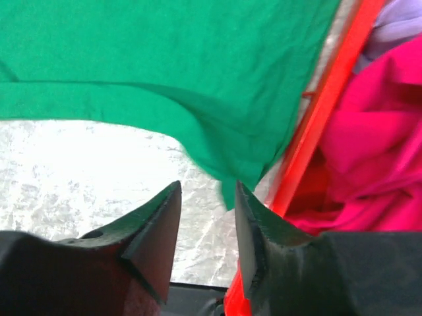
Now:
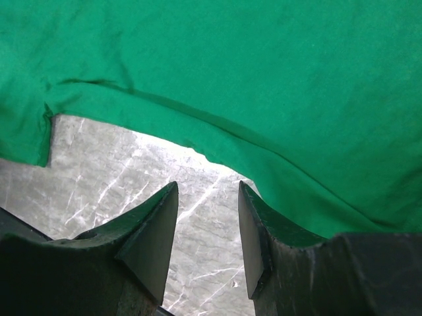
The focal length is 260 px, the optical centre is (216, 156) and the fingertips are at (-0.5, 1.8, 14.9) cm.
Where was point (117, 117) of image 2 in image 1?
[8, 110]
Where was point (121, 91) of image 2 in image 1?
[6, 82]
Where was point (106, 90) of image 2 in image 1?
out of view
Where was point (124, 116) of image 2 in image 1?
[15, 107]
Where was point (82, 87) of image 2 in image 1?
out of view
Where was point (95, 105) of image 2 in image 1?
out of view
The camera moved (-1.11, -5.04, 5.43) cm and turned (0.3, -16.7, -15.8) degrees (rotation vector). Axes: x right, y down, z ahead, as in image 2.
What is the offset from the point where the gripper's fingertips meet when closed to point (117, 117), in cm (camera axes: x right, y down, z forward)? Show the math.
Match in image 1: (8, 110)
Lens distortion: small
Corrected for the turn = (8, 110) rotated by (-0.3, 16.7, 15.8) degrees = (127, 81)
Parallax in y = 81 − 117 = -36 px
Pixels from centre = 81 − 156 = -75 px
Depth = (focal length × move down − pixels from centre × move ahead) ÷ parallax = (260 × (-5.04) − (-75) × 5.43) ÷ (-36) = (-1310.4 − (-407.25)) ÷ (-36) = -903.15 ÷ (-36) = 25.1 cm
Right of the camera = (x − centre x) × depth ÷ focal length = (117 − 216) × 25.1 ÷ 260 = -9.6 cm
Down from the camera = (y − centre y) × depth ÷ focal length = (117 − 156) × 25.1 ÷ 260 = -3.8 cm
From the fingertips = (right, down, depth) − fingertips = (-9.6, -3.8, 25.1) − (-0.5, 1.8, 14.9) = (-9.1, -5.6, 10.2) cm
Is that point where the fingertips would close? no
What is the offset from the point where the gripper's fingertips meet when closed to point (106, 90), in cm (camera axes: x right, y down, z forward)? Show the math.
Match in image 1: out of view, so can't triangulate
Depth by eye ≈ 25.0 cm
Right of the camera = (x − centre x) × depth ÷ focal length = (106 − 216) × 25.0 ÷ 260 = -10.6 cm
Down from the camera = (y − centre y) × depth ÷ focal length = (90 − 156) × 25.0 ÷ 260 = -6.3 cm
From the fingertips = (right, down, depth) − fingertips = (-10.6, -6.3, 25.0) − (-0.5, 1.8, 14.9) = (-10.1, -8.1, 10.1) cm
Is that point where the fingertips would close? no
